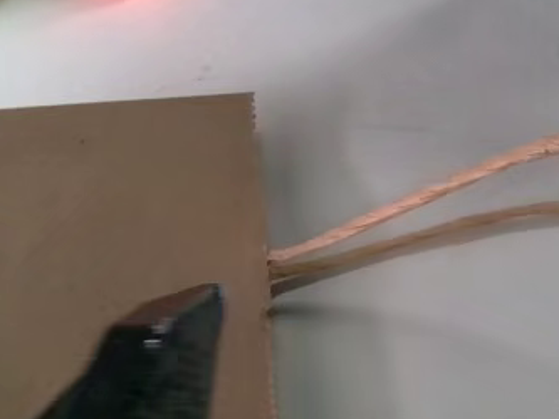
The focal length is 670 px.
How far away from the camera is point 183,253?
167 millimetres

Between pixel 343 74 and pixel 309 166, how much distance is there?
4.2cm

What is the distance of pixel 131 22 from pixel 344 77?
11.2 cm

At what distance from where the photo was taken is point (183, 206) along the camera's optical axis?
0.176 meters

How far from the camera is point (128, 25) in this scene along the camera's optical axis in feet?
0.940

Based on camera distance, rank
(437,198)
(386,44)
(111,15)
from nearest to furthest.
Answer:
(437,198), (386,44), (111,15)

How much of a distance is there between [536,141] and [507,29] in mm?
54

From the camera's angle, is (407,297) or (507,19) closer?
(407,297)

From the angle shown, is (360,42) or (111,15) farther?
(111,15)

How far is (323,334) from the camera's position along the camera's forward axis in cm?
15.6

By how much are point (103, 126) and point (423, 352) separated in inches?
4.43

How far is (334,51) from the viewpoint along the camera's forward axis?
0.754ft

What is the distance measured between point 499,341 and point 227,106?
104mm

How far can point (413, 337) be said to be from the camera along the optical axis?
14.7 cm

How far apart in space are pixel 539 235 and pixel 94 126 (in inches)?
4.97

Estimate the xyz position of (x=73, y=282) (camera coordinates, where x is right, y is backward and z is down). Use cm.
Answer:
(-5.0, -16.4, 1.8)

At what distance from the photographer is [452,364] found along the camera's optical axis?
0.140 metres

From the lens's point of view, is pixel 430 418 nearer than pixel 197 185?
Yes

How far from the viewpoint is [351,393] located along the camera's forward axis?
0.471ft

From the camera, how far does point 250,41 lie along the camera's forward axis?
25.0 cm

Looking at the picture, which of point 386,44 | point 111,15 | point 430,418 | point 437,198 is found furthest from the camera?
point 111,15

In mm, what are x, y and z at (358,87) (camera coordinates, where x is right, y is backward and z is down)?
(25, -213, -38)

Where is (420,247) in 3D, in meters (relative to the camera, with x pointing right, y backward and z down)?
(0.035, -0.163, 0.009)
